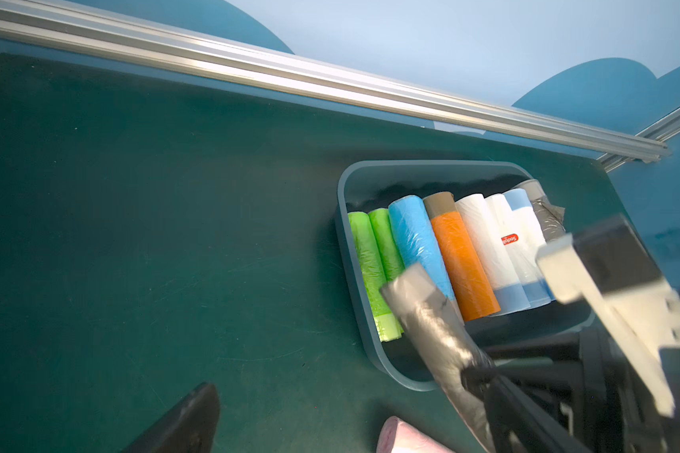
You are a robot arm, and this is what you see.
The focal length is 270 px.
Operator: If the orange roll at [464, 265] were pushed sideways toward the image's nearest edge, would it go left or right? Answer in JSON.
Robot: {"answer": "right"}
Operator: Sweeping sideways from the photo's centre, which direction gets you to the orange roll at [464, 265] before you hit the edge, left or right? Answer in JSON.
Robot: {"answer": "right"}
